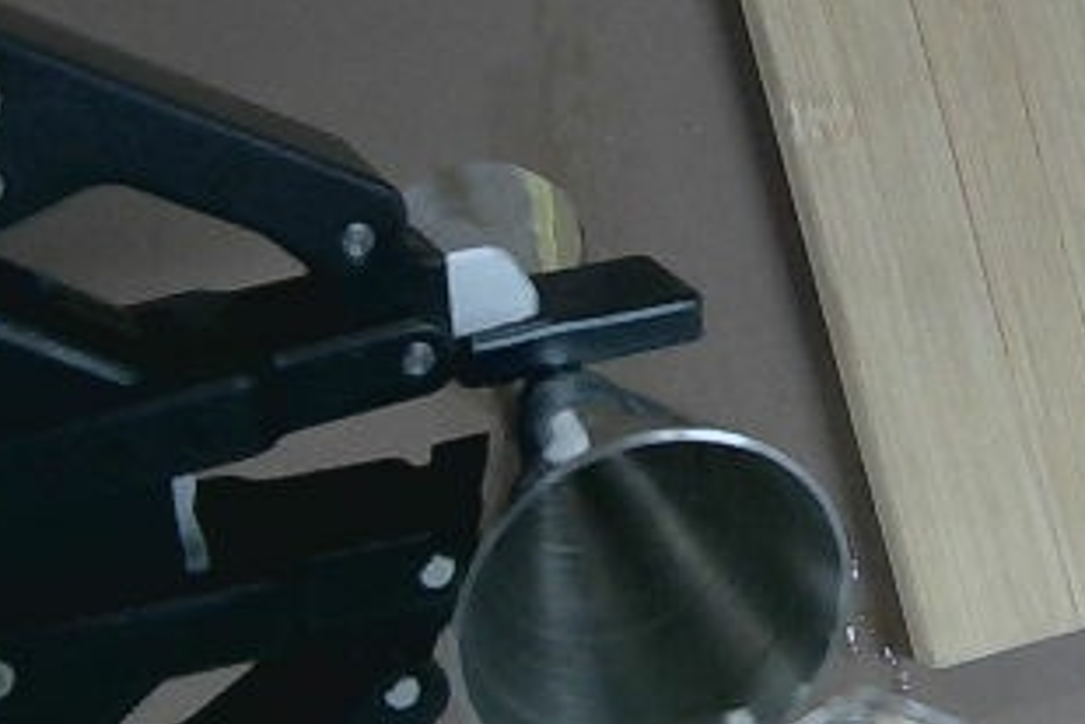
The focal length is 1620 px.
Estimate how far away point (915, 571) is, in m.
0.41
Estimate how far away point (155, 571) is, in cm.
20.2
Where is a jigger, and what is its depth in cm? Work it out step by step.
Pixel: (652, 596)
Edges: (481, 552), (827, 653)
Span in the image = sqrt((827 - 481)^2 + (653 - 552)^2) = 360 px
Physical span: about 4.3 cm
Distance from the camera = focal length * physical span / span in the image = 1620 * 4.3 / 360 = 19.4 cm
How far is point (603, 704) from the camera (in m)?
0.20
